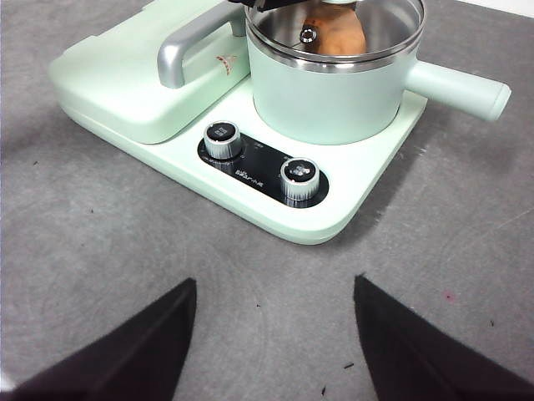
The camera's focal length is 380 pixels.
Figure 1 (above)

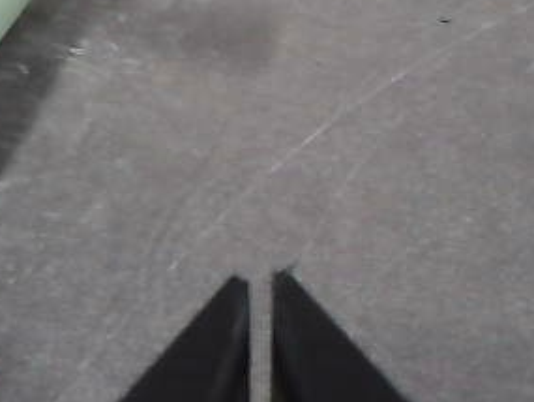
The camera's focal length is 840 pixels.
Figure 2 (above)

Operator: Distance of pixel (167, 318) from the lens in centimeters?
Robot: About 27.0 cm
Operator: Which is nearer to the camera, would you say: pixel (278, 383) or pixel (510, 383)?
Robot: Pixel (278, 383)
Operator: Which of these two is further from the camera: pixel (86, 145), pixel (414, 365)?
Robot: Pixel (86, 145)
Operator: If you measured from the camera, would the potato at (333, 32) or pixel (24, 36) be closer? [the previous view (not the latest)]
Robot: The potato at (333, 32)
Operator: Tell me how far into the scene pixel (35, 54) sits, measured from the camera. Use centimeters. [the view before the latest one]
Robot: About 56.3 cm
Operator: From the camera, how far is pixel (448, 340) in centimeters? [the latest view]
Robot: About 27.8 cm
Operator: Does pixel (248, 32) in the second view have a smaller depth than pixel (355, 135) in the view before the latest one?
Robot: No
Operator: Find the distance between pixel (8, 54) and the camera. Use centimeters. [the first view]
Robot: About 56.6 cm
